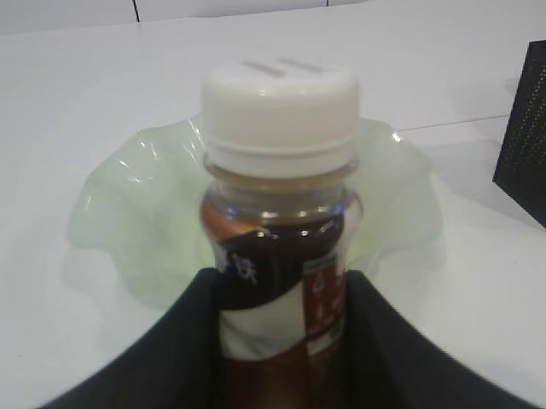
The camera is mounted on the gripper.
Operator: depth check: the spot at pixel (x=444, y=357) vs the spot at pixel (x=10, y=173), which is farther
Robot: The spot at pixel (x=10, y=173)
Operator: Work out how far the spot at pixel (x=93, y=262) is from the camera's viewpoint. (Unit: cm)
Robot: Approx. 28.3 centimeters
Operator: From the camera's point of view, which is nearer: the spot at pixel (x=130, y=32) or the spot at pixel (x=372, y=81)?
Robot: The spot at pixel (x=372, y=81)
